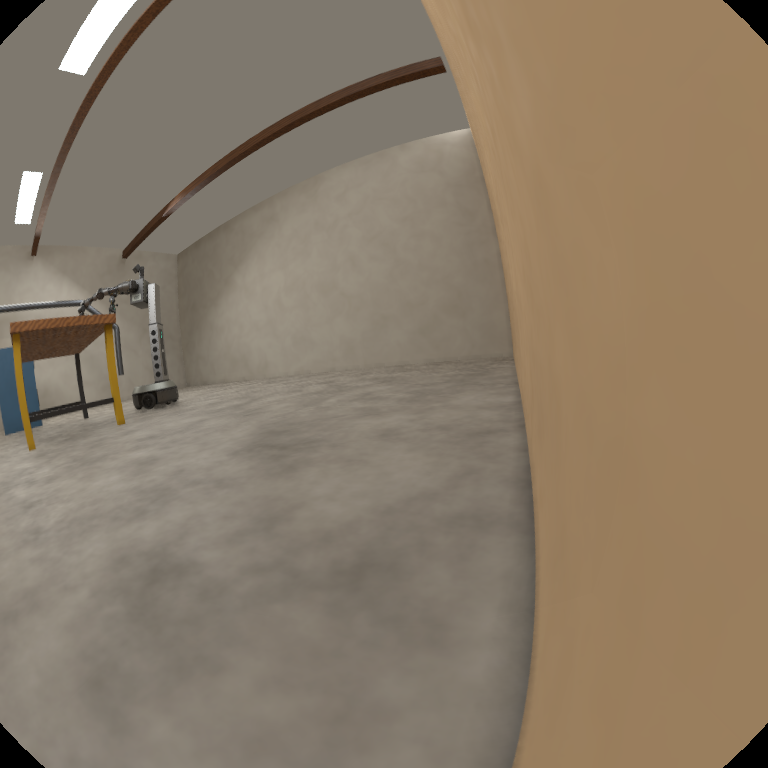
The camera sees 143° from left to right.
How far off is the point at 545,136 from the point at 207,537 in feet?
2.125

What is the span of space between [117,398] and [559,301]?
8.732 feet

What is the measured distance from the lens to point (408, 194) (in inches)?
146.09

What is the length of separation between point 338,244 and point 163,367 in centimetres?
295.8

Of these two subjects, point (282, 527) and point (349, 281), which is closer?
point (282, 527)

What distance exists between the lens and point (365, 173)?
3.883m

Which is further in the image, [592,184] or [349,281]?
[349,281]

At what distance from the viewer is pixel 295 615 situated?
27.8 cm

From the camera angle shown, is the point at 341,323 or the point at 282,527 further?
the point at 341,323

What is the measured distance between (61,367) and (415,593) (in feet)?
22.449

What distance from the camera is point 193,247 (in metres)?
5.649

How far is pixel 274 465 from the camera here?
0.805 meters

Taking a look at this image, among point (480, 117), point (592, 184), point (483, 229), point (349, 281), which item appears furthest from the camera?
point (349, 281)

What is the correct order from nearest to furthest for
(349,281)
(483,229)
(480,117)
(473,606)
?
(473,606) < (480,117) < (483,229) < (349,281)

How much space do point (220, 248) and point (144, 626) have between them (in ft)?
21.811

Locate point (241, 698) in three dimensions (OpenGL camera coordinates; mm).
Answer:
(-130, -287, -153)

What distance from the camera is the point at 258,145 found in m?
2.811

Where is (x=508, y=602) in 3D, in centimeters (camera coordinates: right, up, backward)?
(13.8, -24.2, -26.2)

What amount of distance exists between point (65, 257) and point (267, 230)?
4.391 m

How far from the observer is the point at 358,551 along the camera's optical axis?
40.5 cm

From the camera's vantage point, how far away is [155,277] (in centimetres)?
545.6

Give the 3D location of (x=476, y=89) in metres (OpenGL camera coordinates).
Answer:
(0.152, 0.485, -0.327)

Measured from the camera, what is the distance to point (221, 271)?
5328 millimetres
